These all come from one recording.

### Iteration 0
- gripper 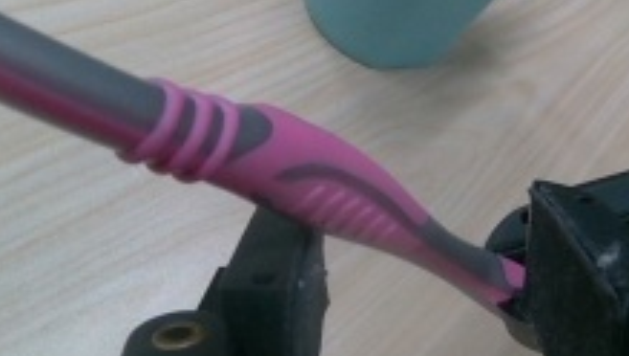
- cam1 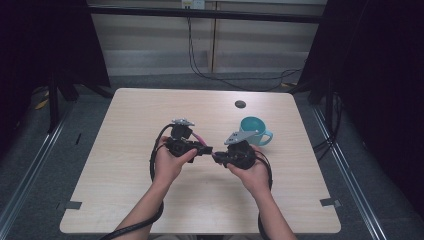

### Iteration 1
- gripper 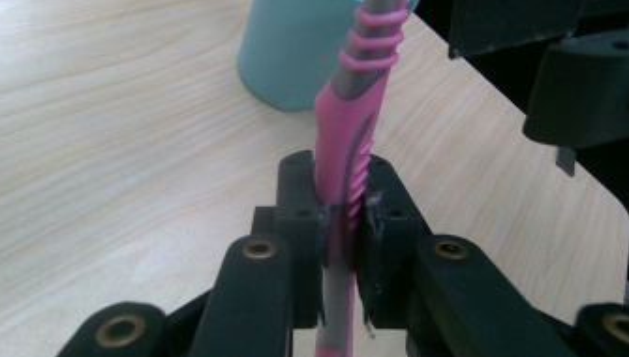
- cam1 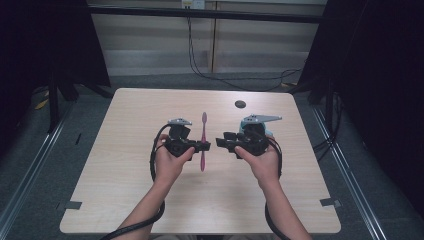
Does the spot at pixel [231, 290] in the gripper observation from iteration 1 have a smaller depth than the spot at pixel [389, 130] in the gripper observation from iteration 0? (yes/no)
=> Yes
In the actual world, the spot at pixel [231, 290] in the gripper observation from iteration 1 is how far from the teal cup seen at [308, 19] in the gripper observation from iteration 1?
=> 19.1 cm
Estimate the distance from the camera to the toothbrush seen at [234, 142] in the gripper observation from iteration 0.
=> 6.4 cm
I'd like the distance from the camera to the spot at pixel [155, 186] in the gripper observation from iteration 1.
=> 21.2 cm
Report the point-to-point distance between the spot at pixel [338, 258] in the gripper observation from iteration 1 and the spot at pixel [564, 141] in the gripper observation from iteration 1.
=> 5.6 cm
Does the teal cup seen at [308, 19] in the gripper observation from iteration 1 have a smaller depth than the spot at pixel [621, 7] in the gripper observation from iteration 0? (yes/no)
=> Yes
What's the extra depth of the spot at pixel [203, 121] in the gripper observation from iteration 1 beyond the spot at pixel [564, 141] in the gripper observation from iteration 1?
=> 15.7 cm
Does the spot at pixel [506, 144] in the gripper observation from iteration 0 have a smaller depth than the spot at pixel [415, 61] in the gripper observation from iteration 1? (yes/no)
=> Yes
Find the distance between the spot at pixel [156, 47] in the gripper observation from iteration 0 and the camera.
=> 24.4 cm
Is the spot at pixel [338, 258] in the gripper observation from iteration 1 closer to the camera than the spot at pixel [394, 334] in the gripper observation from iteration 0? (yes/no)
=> Yes
